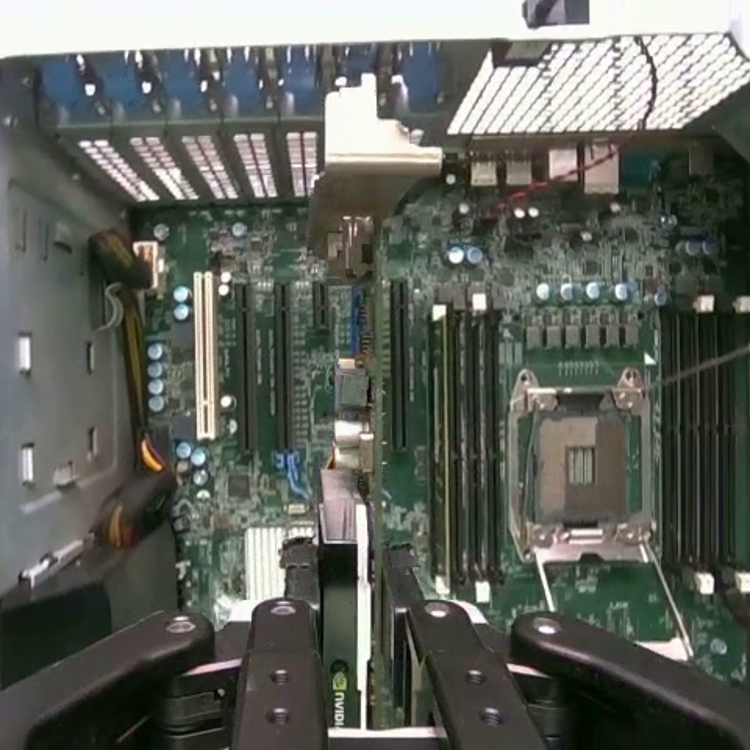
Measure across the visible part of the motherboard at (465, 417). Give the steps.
True size ~ 31.8 cm
Edge pixels: (149, 417), (746, 417)
Size in the image = 746 - 149 = 597 px
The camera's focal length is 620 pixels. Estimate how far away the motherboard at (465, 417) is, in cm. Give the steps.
Distance from the camera = focal length * true size / size in the image = 620 * 31.8 / 597 = 33.0 cm
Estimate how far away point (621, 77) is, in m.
0.235
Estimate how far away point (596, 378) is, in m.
0.325
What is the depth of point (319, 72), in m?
0.213
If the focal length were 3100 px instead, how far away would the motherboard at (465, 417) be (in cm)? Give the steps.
Distance from the camera = focal length * true size / size in the image = 3100 * 31.8 / 597 = 165.1 cm
